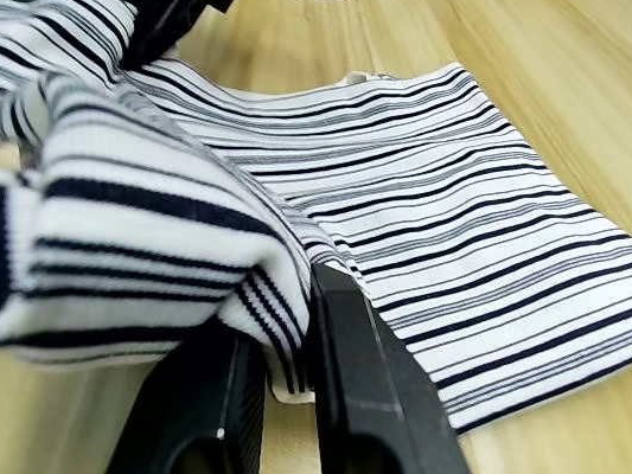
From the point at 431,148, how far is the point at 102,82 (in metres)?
0.19

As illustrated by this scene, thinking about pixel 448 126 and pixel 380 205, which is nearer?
pixel 380 205

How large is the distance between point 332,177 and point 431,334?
0.10 m

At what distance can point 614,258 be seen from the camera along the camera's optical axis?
187 millimetres

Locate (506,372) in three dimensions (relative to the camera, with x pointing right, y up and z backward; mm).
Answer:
(75, -53, -144)

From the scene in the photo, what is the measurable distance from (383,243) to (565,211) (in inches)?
4.30

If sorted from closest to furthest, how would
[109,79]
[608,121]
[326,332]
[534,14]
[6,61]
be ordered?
[326,332], [6,61], [109,79], [608,121], [534,14]

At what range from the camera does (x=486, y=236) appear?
0.19 meters

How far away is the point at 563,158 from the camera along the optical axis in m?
0.26

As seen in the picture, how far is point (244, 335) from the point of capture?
0.202 ft

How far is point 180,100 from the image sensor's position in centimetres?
21.1

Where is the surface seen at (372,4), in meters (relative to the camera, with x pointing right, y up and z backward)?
(0.061, 0.253, -0.409)

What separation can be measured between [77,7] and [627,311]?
0.897 ft

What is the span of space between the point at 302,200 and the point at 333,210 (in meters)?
0.02

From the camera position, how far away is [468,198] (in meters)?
0.21

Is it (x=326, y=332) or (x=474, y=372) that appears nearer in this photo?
(x=326, y=332)

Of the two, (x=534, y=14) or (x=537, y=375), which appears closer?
(x=537, y=375)

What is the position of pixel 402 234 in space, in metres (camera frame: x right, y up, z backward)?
(0.044, 0.001, -0.186)

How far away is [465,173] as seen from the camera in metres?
0.22

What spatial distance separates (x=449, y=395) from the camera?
0.447 feet

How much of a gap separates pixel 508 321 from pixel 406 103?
0.564 ft

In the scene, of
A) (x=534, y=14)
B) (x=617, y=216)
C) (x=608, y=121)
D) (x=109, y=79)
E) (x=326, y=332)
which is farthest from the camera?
(x=534, y=14)

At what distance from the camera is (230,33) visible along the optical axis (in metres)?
0.33
